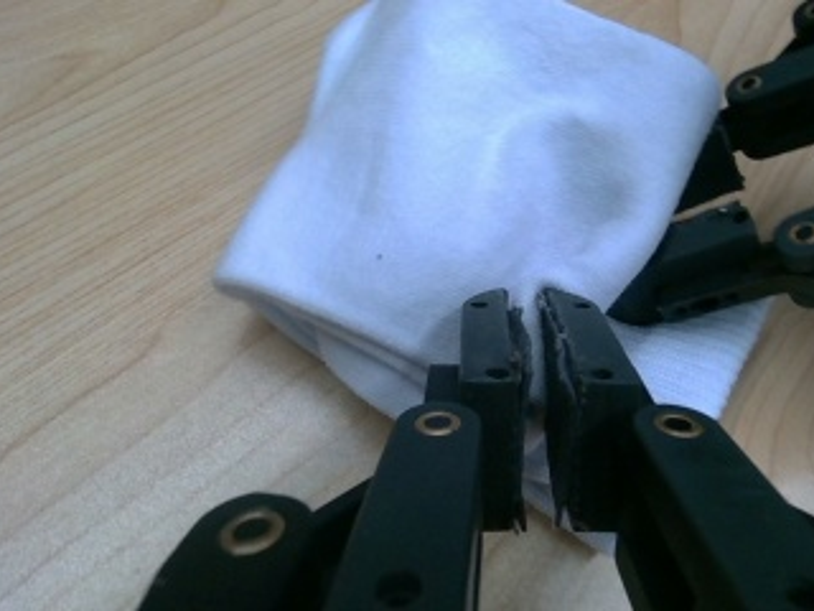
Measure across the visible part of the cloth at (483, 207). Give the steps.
Physical size ≈ 6.6 cm
Endpoints: (308, 123), (629, 278)
Size in pixels = √((629 − 308)² + (278 − 123)²) = 356 px
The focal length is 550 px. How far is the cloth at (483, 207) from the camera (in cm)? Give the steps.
Distance = focal length × physical size / size in pixels = 550 × 6.6 / 356 = 10.2 cm
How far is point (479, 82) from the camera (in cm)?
10.0
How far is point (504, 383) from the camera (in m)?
0.073
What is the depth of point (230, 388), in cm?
11.7
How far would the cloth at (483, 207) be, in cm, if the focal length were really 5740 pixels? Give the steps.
Distance = focal length × physical size / size in pixels = 5740 × 6.6 / 356 = 106.4 cm
